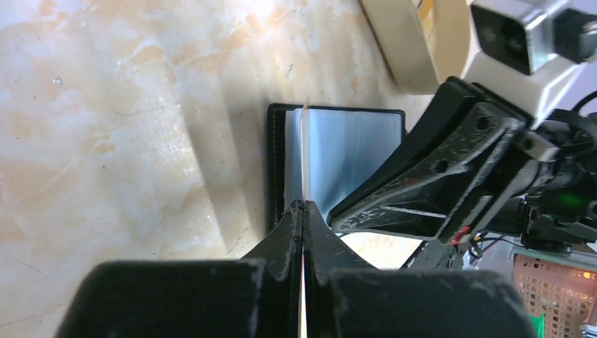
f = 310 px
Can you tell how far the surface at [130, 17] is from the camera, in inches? 5.1in
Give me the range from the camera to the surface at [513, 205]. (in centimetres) 44.6cm
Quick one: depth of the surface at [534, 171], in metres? 0.190m
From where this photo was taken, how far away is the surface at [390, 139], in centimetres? 27.1cm
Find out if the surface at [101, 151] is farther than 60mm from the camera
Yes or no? Yes
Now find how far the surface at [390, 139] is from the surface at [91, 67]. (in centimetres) 22.2cm
